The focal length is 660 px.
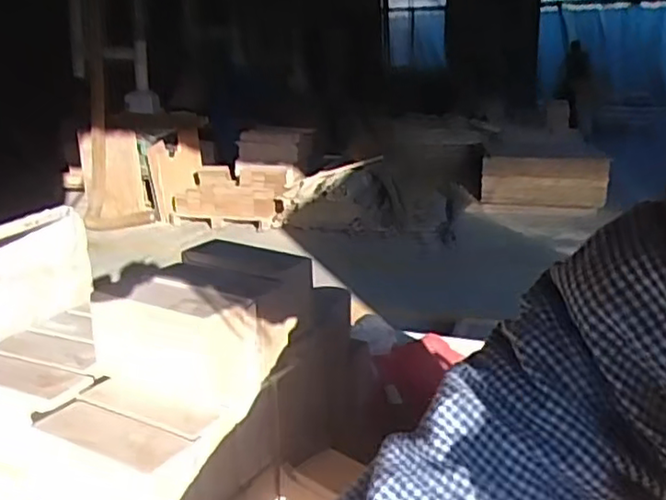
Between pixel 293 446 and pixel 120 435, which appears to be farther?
pixel 293 446

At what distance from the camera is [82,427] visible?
472 mm

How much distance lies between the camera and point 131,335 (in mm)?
514

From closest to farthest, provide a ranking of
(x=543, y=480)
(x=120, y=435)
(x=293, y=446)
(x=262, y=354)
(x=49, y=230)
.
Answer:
(x=543, y=480)
(x=120, y=435)
(x=262, y=354)
(x=293, y=446)
(x=49, y=230)

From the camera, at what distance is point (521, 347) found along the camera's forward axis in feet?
0.930

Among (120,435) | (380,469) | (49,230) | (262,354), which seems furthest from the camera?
(49,230)

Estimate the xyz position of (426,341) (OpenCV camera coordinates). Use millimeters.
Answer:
(142, 139, 1007)

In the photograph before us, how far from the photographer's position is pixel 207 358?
1.620ft

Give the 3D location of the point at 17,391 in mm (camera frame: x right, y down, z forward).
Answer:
(-253, 113, 530)

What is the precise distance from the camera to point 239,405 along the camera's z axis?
0.512 meters

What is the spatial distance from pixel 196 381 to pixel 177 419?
1.18 inches

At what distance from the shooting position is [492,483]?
0.270m

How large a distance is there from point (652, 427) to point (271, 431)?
35.2 centimetres

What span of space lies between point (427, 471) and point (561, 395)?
64 mm

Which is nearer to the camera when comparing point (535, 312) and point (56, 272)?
point (535, 312)

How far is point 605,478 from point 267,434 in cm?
33.7

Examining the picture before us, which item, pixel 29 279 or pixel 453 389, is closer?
pixel 453 389

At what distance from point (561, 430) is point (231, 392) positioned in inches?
11.77

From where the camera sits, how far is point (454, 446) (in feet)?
0.912

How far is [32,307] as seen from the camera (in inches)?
33.17

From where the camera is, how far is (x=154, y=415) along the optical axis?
19.23 inches

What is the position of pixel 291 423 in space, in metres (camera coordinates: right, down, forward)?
(-0.037, 0.152, 0.579)

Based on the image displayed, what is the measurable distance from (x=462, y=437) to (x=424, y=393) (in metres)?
0.681
